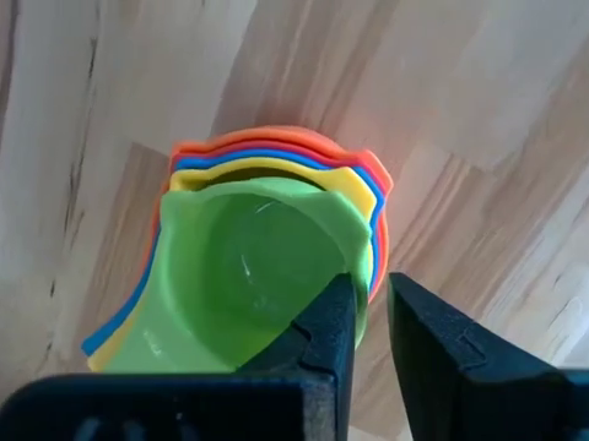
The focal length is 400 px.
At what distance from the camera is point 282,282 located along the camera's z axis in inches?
6.00

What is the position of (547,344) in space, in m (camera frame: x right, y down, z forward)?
(0.141, 0.070, 0.207)

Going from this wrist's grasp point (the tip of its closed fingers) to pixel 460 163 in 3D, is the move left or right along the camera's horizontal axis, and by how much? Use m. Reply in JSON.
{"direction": "right", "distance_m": 0.056}

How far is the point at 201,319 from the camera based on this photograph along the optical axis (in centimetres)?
14.4

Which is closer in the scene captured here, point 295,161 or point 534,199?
point 295,161

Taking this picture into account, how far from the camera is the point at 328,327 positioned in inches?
2.83

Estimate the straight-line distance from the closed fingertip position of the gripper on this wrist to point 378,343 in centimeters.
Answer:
12.4

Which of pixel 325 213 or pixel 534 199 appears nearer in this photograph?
pixel 325 213

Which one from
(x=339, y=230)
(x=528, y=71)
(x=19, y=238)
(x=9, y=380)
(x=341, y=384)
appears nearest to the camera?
(x=341, y=384)

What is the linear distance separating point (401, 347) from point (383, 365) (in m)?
0.15

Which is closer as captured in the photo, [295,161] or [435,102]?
[295,161]

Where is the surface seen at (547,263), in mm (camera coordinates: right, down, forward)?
(130, 22, 191)

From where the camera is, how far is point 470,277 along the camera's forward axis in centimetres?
19.9

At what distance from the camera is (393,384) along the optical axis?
0.741ft

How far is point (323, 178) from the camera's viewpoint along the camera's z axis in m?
0.12

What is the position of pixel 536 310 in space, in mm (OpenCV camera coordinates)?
(130, 49, 201)

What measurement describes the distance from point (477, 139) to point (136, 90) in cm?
15.6

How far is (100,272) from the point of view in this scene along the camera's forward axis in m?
0.22

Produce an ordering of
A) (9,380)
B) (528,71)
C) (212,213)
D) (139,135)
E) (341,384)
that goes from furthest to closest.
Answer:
(9,380), (139,135), (528,71), (212,213), (341,384)

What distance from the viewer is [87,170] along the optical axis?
20.2 cm

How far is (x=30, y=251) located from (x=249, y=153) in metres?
0.16

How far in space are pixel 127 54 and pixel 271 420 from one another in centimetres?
18.5

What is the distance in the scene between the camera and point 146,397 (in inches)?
1.41

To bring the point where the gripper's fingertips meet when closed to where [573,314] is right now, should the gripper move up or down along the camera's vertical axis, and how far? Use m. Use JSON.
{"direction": "down", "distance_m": 0.032}

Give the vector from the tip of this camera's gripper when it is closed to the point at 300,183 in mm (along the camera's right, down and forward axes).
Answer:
(-20, -30, 16)

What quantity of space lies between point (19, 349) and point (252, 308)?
0.567 ft

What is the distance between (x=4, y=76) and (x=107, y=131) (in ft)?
0.16
